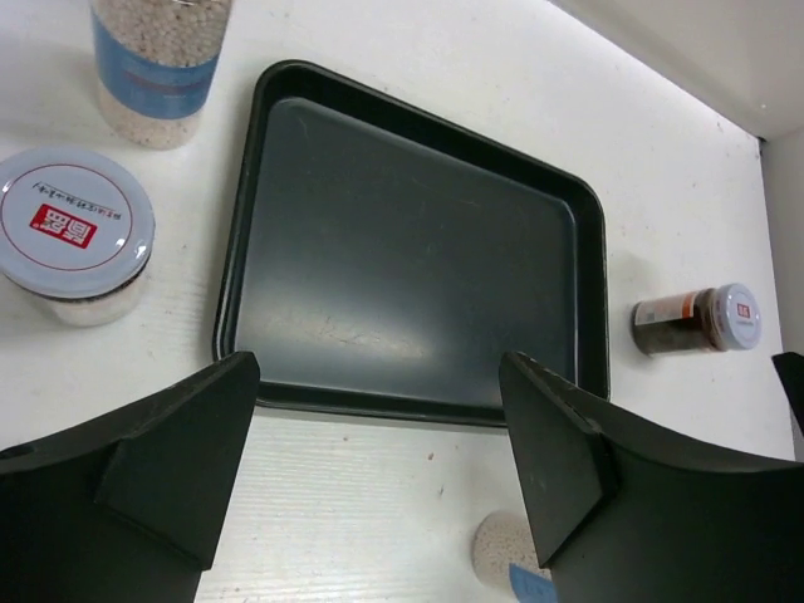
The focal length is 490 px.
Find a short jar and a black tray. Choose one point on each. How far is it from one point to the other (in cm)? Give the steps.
Short jar: pixel (712, 319), depth: about 43.5 cm
Black tray: pixel (406, 250), depth: about 38.7 cm
Offset in the image plane: about 28.2 cm
Depth offset = 43.5 - 38.7 = 4.8 cm
Total distance = sqrt(offset in the image plane^2 + depth offset^2) = sqrt(28.2^2 + 4.8^2) = 28.6 cm
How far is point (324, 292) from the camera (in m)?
0.347
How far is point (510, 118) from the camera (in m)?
0.471
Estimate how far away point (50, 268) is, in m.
0.188
